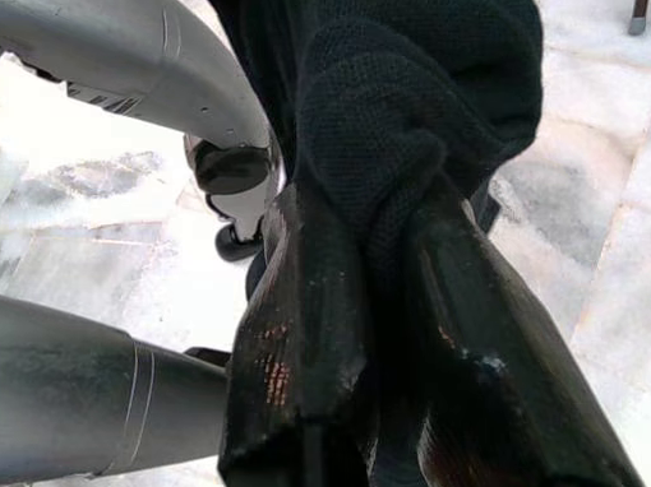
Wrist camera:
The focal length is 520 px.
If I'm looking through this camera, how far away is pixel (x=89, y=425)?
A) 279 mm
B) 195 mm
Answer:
A
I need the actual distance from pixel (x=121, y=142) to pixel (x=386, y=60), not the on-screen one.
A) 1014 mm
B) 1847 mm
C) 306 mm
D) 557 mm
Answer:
A
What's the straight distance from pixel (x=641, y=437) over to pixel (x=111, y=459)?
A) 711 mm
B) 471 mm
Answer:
A
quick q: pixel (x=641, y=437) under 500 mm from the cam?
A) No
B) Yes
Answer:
A
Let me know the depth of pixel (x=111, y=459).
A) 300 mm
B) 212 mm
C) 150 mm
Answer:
A
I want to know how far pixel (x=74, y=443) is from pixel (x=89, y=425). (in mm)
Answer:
11 mm
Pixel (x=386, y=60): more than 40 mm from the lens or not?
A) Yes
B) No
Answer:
A
